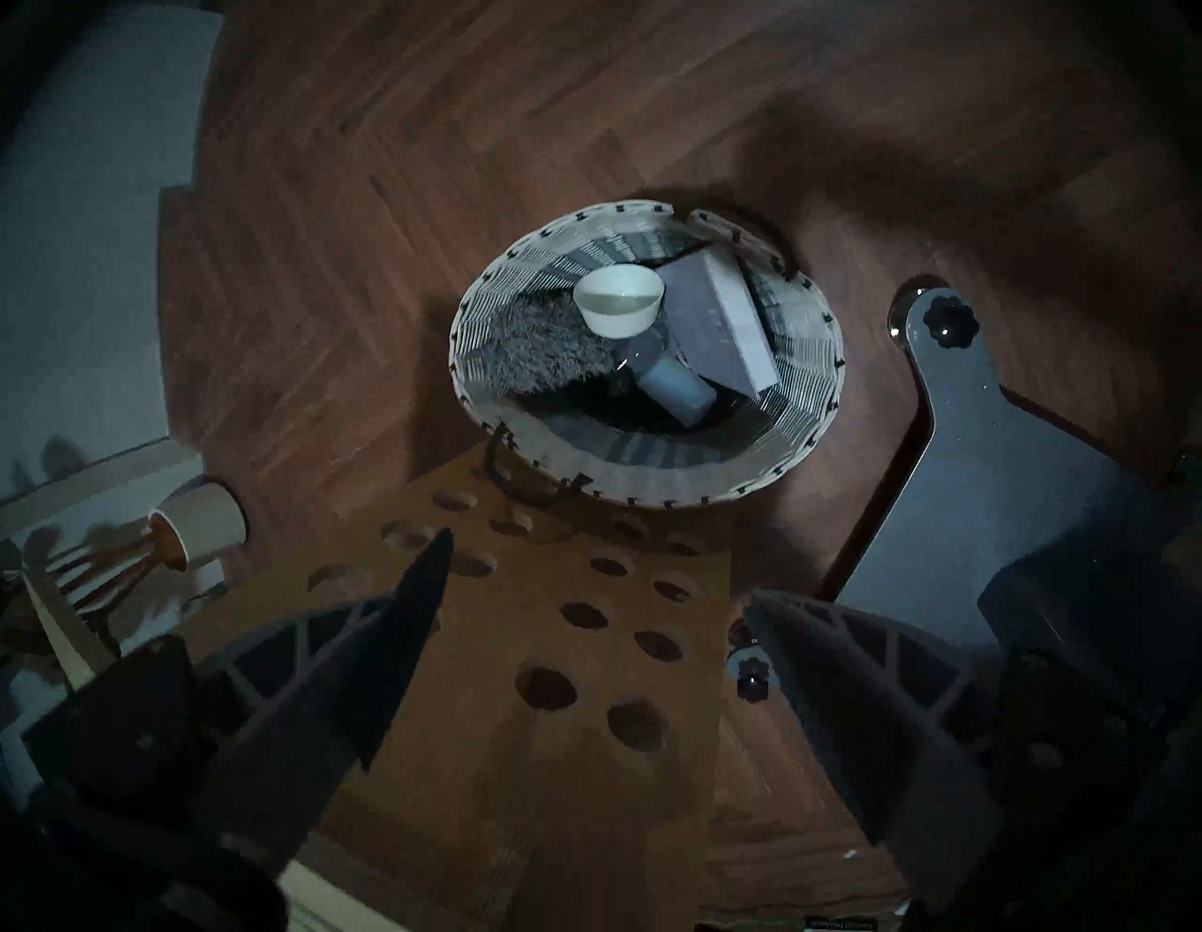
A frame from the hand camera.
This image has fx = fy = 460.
<question>Which one would be too big for the other's tight-fitting case, the basket at pixel 715,464 or the grey fluffy duster?
(a) the basket
(b) the grey fluffy duster</question>
<answer>a</answer>
<question>Is it a mistake to try to cover the grey fluffy duster with a cloth cut exactly to the outline of the basket at pixel 715,464?
(a) no
(b) yes</question>
<answer>a</answer>
